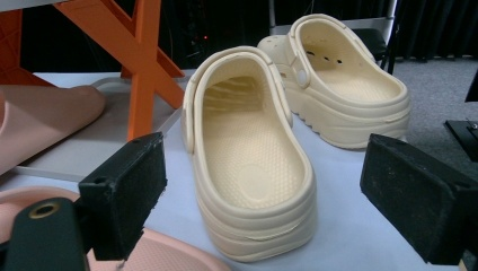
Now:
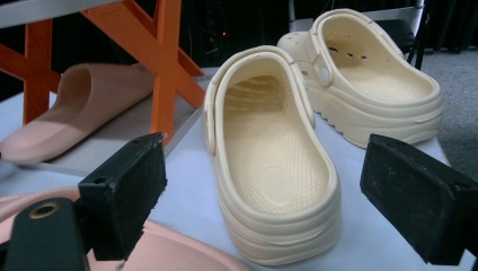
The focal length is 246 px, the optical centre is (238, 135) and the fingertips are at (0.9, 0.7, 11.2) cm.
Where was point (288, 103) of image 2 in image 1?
[267, 103]
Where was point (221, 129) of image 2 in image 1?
[200, 127]
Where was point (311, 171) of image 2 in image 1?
[288, 168]
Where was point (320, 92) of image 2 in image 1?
[298, 93]
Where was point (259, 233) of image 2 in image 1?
[237, 228]
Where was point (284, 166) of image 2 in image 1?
[262, 164]
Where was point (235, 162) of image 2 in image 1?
[213, 160]
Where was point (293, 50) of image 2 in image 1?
[272, 52]
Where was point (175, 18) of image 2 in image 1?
[154, 17]
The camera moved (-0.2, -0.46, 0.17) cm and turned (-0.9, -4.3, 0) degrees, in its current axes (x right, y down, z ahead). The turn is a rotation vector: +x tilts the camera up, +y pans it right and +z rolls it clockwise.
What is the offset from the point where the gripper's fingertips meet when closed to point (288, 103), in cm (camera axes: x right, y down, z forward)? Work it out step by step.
In image 1: (267, 103)
Lens distortion: small
Corrected for the turn = (267, 103) rotated by (0.9, 4.3, 0) degrees = (286, 99)
Shift in y = 99 − 103 = -4 px, too small to triangulate
Estimated depth ≈ 23.4 cm
Right of the camera = (x − centre x) × depth ÷ focal length = (288 − 238) × 23.4 ÷ 246 = 4.8 cm
Down from the camera = (y − centre y) × depth ÷ focal length = (103 − 135) × 23.4 ÷ 246 = -3.0 cm
From the fingertips = (right, down, depth) − fingertips = (4.8, -3.0, 23.4) − (0.9, 0.7, 11.2) = (3.9, -3.7, 12.2) cm
Between the fingers? no
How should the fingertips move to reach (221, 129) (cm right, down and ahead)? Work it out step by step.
In image 1: (200, 127)
Lens distortion: small
Corrected for the turn = (200, 127) rotated by (0.9, 4.3, 0) degrees = (219, 123)
Shift in y = 123 − 129 = -6 px, too small to triangulate
Estimated depth ≈ 19.6 cm
Right of the camera = (x − centre x) × depth ÷ focal length = (221 − 238) × 19.6 ÷ 246 = -1.4 cm
Down from the camera = (y − centre y) × depth ÷ focal length = (129 − 135) × 19.6 ÷ 246 = -0.5 cm
From the fingertips = (right, down, depth) − fingertips = (-1.4, -0.5, 19.6) − (0.9, 0.7, 11.2) = (-2.3, -1.2, 8.4) cm
Between the fingers? no
